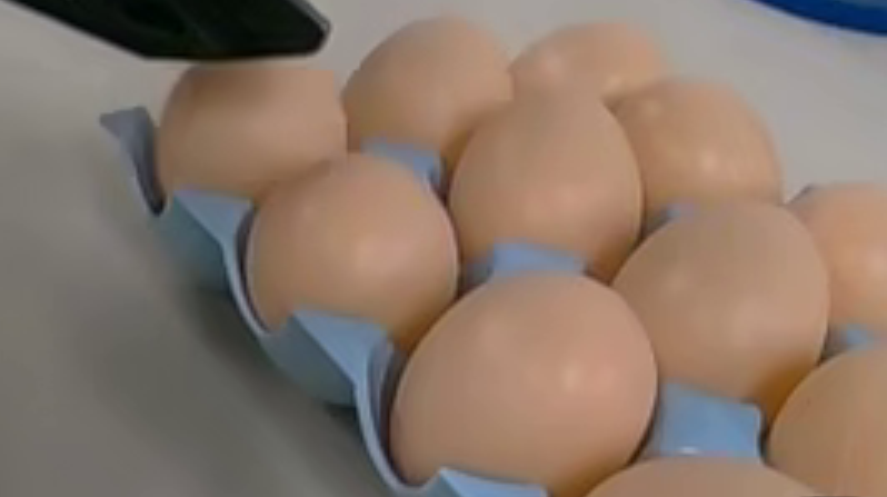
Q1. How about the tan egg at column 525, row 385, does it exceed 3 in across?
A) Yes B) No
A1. B) No

